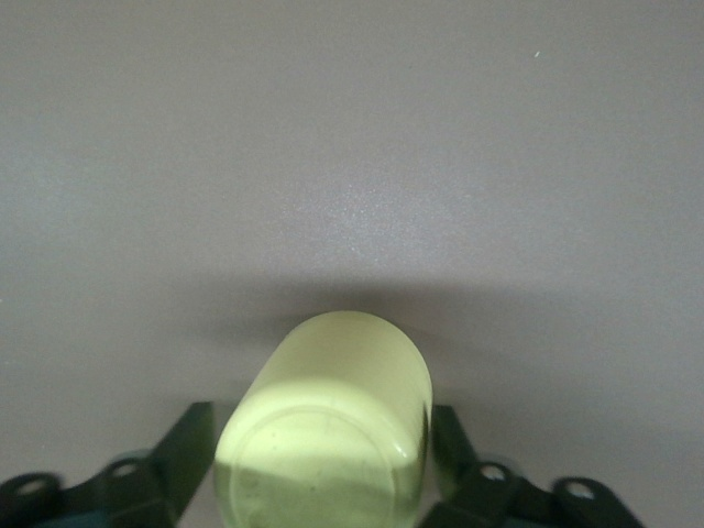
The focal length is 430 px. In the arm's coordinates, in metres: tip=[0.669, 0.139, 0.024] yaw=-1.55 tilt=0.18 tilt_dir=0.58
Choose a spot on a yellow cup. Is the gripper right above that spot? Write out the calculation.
Yellow cup: pixel (321, 446)
Going straight down, the gripper lands at: (326, 420)
Gap right in the picture ≈ 0.007 m
Gap up in the picture ≈ 0.013 m, after correcting for the viewing angle (in raw pixels, the point is below the landing spot)
Picture right, in the arm's axes = (cos(yaw), sin(yaw)) = (cos(-1.55), sin(-1.55)) = (0.021, -1.000)
Picture up, in the arm's axes = (-sin(yaw), cos(yaw)) = (1.000, 0.021)
Move = gap right · picture right + gap up · picture up = 0.007 · (0.021, -1.000) + 0.013 · (1.000, 0.021) = (0.013, -0.007) m
Goal = tip + move = (0.669, 0.139) + (0.013, -0.007) = (0.682, 0.132) m
Length of the move = √(0.013² + (-0.007)²) = 0.015 m
Lined up (within 0.02 m)? 0.015 < 0.02, so yes
